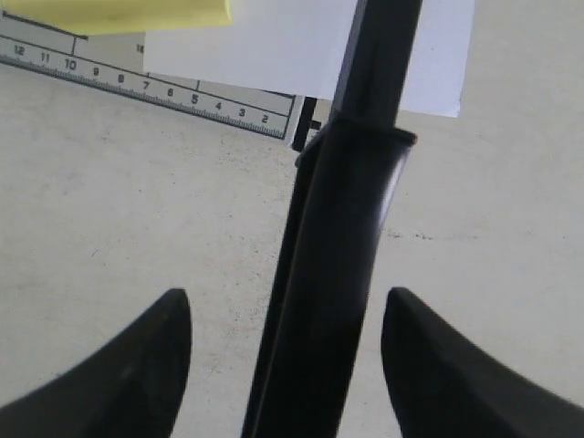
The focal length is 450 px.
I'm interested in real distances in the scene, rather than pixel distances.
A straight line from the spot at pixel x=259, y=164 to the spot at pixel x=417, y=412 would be 15.9 centimeters long.
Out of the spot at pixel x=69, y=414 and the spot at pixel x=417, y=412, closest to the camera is the spot at pixel x=69, y=414.
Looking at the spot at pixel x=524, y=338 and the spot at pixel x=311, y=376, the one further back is the spot at pixel x=524, y=338.
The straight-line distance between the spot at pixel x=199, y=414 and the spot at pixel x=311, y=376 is 20.3 centimeters.
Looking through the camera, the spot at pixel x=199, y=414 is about 26.3 centimeters away.
